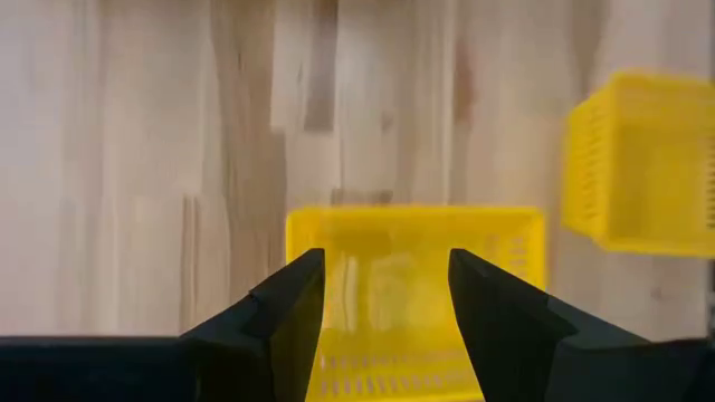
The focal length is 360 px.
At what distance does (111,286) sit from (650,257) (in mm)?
430

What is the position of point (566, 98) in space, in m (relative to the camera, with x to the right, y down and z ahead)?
(0.173, -0.088, 0.299)

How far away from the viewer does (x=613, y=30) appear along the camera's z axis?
306 mm

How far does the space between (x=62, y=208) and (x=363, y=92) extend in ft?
0.735

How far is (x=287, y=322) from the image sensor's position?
65 mm

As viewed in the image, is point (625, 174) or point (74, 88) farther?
point (625, 174)

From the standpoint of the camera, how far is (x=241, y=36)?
0.849 feet

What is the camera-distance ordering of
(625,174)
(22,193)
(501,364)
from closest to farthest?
(501,364), (22,193), (625,174)

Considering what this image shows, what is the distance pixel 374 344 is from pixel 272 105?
19.0 centimetres

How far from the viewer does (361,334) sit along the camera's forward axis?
0.868 feet

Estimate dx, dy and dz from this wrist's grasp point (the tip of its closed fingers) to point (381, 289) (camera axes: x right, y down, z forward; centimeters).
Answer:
(0.6, 4.5, 16.0)

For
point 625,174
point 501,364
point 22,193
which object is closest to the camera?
point 501,364

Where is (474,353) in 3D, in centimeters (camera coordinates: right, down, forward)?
(2.8, 3.6, 8.7)

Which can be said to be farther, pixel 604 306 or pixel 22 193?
pixel 604 306

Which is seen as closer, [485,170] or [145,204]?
[145,204]

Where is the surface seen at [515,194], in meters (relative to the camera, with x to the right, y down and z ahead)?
(0.126, -0.007, 0.292)

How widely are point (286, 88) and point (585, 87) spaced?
9.74 inches

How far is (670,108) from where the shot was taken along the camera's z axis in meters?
0.288

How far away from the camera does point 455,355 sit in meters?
0.269

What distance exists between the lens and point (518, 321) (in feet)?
0.223

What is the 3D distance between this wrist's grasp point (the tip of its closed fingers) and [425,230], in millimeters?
160

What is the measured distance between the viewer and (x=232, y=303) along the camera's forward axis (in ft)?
0.849

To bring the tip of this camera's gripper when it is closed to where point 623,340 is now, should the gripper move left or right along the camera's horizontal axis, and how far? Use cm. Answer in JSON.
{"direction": "right", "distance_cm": 3.1}

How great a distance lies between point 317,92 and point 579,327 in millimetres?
241

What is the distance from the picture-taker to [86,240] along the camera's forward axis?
0.801 ft

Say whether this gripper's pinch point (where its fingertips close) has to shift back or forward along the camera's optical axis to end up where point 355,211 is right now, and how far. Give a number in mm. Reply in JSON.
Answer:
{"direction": "forward", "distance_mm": 142}

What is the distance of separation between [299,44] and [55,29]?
163mm
